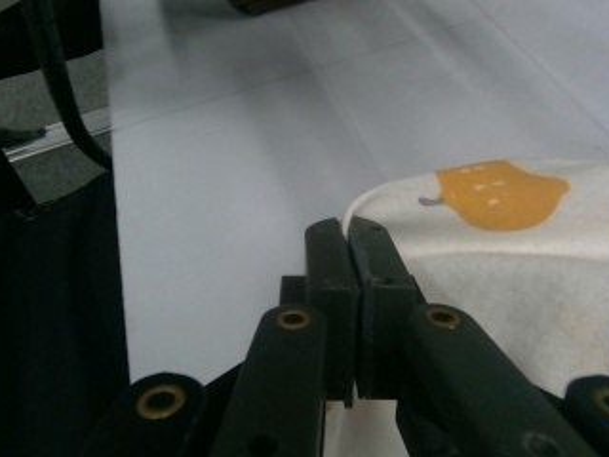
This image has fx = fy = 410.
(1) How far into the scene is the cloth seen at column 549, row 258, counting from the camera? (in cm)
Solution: 13 centimeters.
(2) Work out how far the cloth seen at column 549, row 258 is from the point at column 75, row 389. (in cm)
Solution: 21 centimeters.
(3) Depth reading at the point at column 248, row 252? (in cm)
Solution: 16 centimeters.
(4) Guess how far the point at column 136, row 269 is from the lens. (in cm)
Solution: 16 centimeters.
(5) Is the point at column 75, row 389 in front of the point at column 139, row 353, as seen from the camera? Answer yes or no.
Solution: No.
